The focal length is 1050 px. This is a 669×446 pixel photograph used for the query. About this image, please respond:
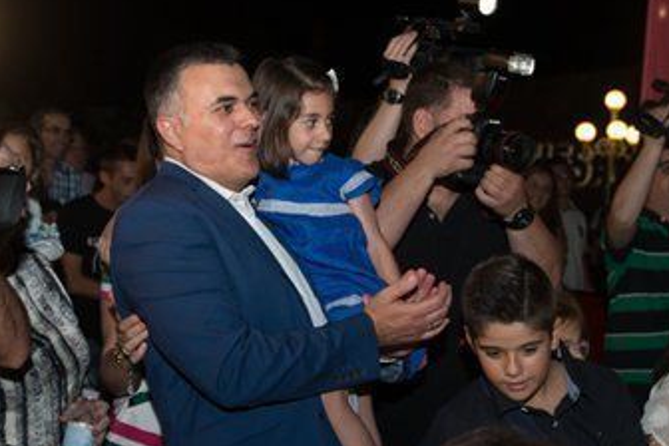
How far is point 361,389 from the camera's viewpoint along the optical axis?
354 centimetres

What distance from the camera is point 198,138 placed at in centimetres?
295

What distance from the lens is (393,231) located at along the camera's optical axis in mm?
3978

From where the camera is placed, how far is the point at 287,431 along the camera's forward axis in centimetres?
277

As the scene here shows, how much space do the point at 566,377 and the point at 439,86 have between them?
1488 mm

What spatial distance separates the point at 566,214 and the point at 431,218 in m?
6.98

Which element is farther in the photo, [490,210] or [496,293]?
[490,210]

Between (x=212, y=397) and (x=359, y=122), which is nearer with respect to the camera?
(x=212, y=397)

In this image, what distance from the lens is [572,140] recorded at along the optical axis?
73.9 ft

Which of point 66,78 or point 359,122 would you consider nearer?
point 359,122

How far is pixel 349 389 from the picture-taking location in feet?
9.95

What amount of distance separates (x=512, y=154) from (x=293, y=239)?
2.98 ft

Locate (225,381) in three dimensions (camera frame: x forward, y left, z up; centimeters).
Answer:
(257, 27, -39)

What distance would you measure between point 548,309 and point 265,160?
44.7 inches

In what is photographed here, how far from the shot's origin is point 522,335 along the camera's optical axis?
3076 mm

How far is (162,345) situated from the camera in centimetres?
267

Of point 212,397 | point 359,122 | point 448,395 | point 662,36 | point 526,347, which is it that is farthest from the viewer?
point 662,36

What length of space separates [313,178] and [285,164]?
0.36 ft

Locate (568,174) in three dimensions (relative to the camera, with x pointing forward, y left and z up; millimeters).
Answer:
(11590, -2543, 531)

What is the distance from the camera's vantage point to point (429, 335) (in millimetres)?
2939

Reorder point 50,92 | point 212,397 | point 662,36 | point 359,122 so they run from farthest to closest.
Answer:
point 50,92 → point 662,36 → point 359,122 → point 212,397

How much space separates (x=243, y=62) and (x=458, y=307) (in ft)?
4.67

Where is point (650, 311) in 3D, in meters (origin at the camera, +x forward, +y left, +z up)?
(5.17, -1.53, -0.43)
